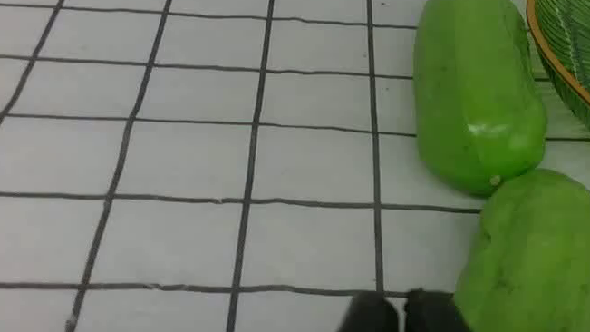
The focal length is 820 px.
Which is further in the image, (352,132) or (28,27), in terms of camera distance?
(28,27)

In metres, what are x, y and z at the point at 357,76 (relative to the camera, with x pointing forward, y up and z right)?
(0.349, 0.038, 0.027)

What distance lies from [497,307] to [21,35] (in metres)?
0.245

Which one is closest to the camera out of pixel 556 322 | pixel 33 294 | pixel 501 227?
pixel 556 322

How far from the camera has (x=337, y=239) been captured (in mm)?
285

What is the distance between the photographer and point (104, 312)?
0.263 metres

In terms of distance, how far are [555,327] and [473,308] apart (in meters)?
0.022

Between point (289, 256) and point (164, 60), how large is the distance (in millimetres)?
119

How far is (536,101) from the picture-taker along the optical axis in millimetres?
288

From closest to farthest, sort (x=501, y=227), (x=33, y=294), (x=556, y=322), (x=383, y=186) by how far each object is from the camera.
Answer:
(x=556, y=322) → (x=501, y=227) → (x=33, y=294) → (x=383, y=186)

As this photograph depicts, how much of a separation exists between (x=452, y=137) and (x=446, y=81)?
24 mm

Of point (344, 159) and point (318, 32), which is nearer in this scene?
point (344, 159)

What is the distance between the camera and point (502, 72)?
292 millimetres

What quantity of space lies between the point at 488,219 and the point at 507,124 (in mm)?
43

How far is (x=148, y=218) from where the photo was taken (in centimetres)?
29.1

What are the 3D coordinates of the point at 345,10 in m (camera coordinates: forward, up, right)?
(0.385, 0.074, 0.024)

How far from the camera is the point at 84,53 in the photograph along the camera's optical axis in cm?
35.6

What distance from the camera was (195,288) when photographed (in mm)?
270

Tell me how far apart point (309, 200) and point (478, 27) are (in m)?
0.094

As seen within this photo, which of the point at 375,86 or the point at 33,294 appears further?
the point at 375,86

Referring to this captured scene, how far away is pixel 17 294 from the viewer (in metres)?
0.268

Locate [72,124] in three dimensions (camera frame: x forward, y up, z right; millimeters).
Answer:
(325, 16, -84)

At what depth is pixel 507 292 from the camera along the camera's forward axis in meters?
0.217
